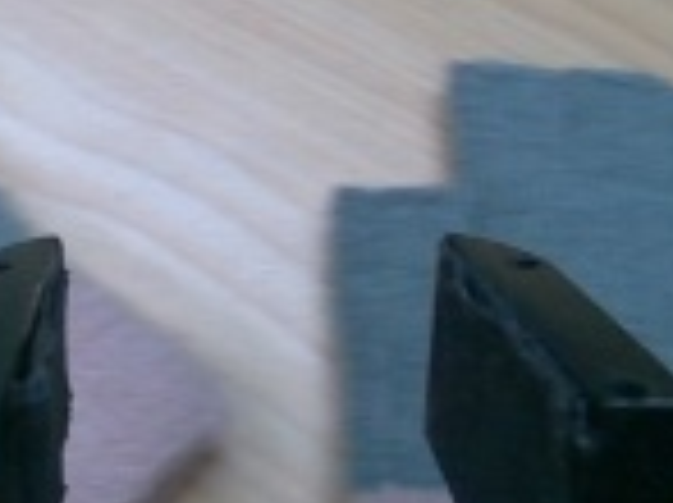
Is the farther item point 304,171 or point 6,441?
point 304,171

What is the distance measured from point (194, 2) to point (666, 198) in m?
0.12

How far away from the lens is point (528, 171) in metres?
0.22

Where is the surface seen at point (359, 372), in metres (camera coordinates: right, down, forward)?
(0.004, 0.024, 0.197)

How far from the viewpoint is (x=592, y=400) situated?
2.91 inches

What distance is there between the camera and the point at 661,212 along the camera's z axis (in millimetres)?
218

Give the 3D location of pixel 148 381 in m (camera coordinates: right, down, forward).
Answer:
(-0.035, 0.024, 0.182)

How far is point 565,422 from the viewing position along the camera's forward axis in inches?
2.99

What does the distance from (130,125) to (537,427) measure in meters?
0.16

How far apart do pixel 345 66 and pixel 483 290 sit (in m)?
0.15

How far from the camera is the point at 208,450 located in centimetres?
19.0

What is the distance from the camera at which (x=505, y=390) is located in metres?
0.09

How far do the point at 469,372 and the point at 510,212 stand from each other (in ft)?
0.40

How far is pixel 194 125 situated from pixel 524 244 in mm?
76

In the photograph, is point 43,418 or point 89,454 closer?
point 43,418

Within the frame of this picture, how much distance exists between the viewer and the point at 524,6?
0.25 meters

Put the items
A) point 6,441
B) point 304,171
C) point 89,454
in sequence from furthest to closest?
1. point 304,171
2. point 89,454
3. point 6,441

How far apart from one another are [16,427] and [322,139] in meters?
0.16

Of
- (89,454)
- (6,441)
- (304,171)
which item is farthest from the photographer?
(304,171)

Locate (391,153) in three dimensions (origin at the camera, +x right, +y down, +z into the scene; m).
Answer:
(0.011, -0.022, 0.227)

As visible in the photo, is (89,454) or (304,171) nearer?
(89,454)

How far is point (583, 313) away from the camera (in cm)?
8.8

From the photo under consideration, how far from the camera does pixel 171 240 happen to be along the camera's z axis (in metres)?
0.21
